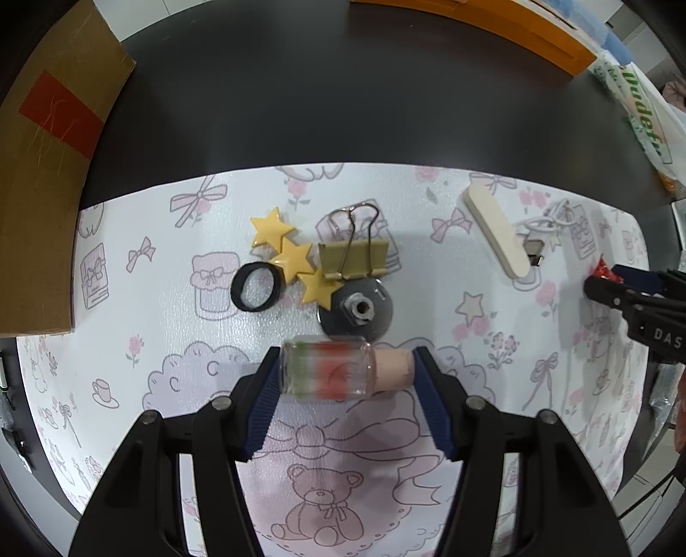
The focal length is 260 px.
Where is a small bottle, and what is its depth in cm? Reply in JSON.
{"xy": [317, 368], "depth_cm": 10.6}
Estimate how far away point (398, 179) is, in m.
0.142
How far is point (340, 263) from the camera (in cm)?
12.4
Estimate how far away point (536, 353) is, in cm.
14.0
